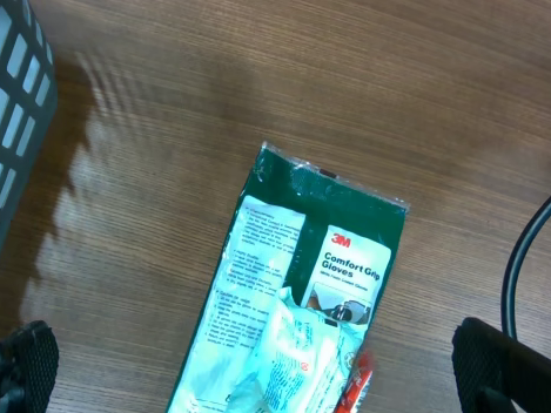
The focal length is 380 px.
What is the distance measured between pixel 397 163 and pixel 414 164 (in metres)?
0.016

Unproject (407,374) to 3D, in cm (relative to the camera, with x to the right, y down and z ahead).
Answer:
(10.9, 14.0, 32.0)

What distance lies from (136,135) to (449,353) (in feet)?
1.045

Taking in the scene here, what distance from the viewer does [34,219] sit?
28.1 cm

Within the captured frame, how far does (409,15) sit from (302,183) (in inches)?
7.85

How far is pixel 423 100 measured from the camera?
35.5cm

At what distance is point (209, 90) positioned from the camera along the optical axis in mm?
319

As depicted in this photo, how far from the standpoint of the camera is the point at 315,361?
10.20 inches

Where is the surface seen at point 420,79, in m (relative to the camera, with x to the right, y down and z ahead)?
(0.133, -0.117, 0.357)

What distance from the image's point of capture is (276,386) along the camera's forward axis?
262 mm

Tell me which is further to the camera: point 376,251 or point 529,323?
point 529,323

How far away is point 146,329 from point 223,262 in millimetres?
79

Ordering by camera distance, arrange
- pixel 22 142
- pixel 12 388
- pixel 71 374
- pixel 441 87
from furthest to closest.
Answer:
pixel 441 87, pixel 71 374, pixel 22 142, pixel 12 388

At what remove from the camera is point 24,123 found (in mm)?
231

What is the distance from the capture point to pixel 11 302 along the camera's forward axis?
0.271m

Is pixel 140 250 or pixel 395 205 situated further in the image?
pixel 395 205

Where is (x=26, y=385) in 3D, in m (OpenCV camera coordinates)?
(-0.054, 0.039, 0.079)

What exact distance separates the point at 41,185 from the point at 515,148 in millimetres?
415

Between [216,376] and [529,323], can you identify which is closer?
[216,376]

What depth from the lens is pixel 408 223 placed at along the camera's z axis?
1.105ft

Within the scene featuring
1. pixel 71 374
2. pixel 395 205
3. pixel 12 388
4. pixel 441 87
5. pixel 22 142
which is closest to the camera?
pixel 12 388

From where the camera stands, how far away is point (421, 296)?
33.1cm
